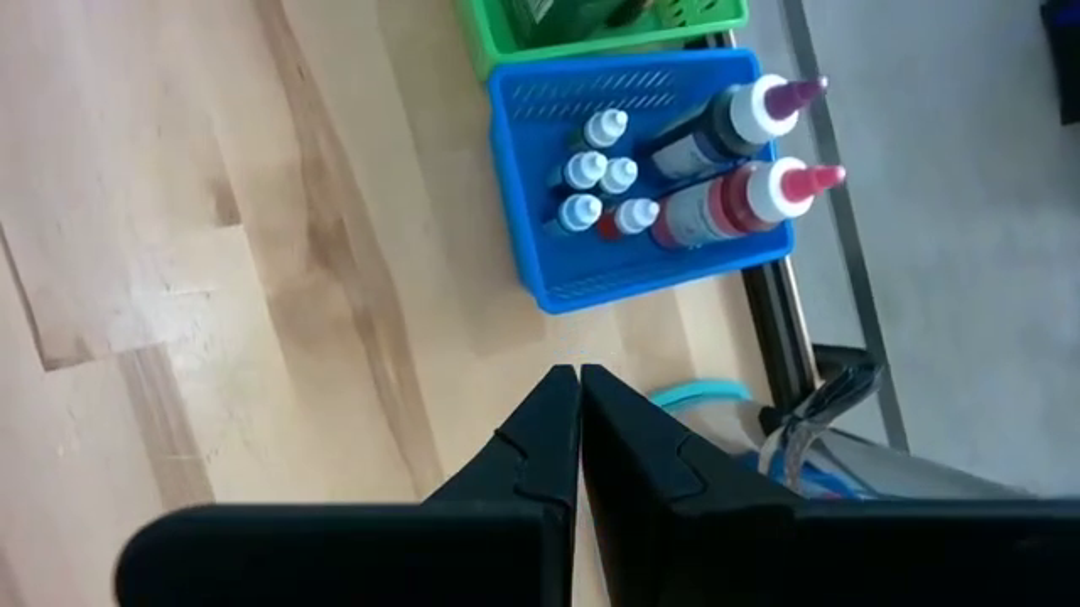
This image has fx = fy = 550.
1. Left or right: which way does the blue slotted plastic bin located at (579,270) travel to reach the purple-tipped bottle located at (748,117) in this shot?
right
2. The purple-tipped bottle located at (748,117) narrower than 1.5 cm?
no
3. In the wrist camera image, which vertical direction is the blue slotted plastic bin located at (579,270) from the white cap located at (604,127)? Reply with down or up.
down
